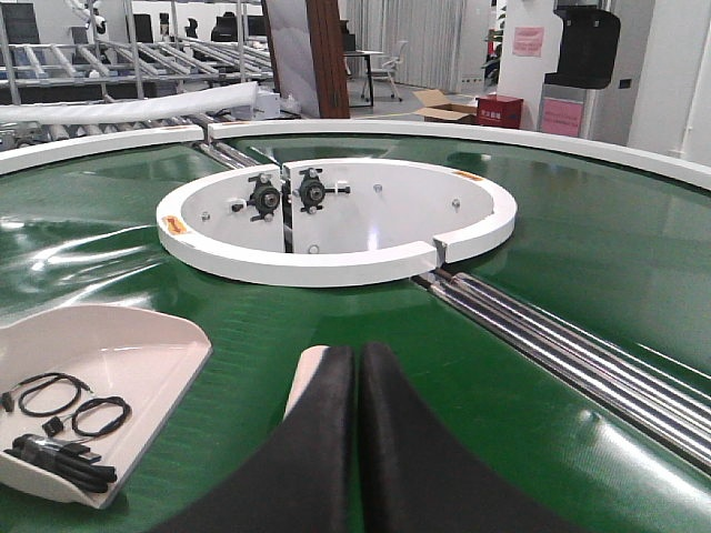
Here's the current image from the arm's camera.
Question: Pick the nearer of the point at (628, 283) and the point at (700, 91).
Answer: point at (628, 283)

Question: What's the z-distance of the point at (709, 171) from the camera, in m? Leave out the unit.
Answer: 1.193

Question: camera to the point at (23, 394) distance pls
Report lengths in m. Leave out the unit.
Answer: 0.525

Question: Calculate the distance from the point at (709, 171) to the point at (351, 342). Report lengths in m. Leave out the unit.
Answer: 0.993

